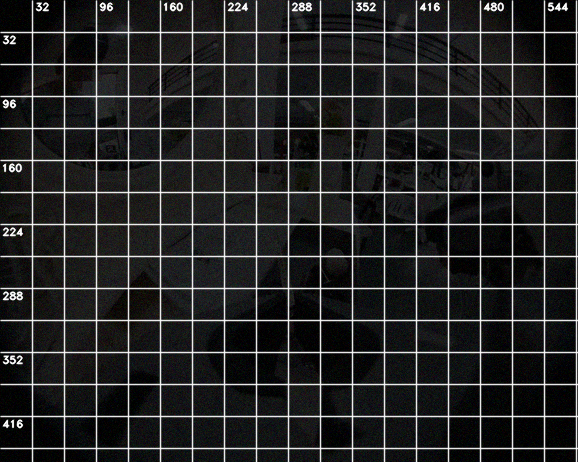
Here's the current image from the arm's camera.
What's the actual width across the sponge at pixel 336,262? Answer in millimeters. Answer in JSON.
{"value_mm": 39}
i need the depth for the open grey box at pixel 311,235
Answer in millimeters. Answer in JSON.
{"value_mm": 295}
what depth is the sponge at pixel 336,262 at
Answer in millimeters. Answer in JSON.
{"value_mm": 225}
